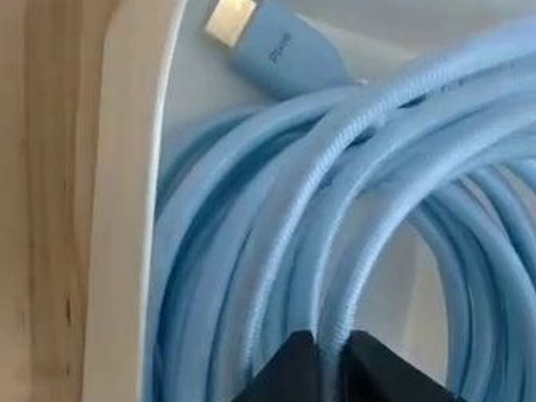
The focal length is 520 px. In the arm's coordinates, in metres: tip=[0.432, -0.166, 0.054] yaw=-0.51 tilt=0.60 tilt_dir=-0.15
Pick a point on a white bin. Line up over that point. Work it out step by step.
White bin: at (434, 16)
Where the gripper would land: (218, 303)
Gap right in the image ≈ 0.073 m
Gap up in the image ≈ 0.091 m
Image right, in the arm's axes = (cos(yaw), sin(yaw)) = (cos(-0.51), sin(-0.51)) = (0.873, -0.488)
Image up, in the arm's axes = (-sin(yaw), cos(yaw)) = (0.488, 0.873)
Move = gap right × image right + gap up × image up = 0.073 × (0.873, -0.488) + 0.091 × (0.488, 0.873) = (0.108, 0.044) m
Goal = tip + move = (0.432, -0.166) + (0.108, 0.044) = (0.540, -0.122) m
Length of the move = √(0.108² + 0.044²) = 0.117 m
Lined up already (within 0.02 m)? 0.117 ≥ 0.02, so no
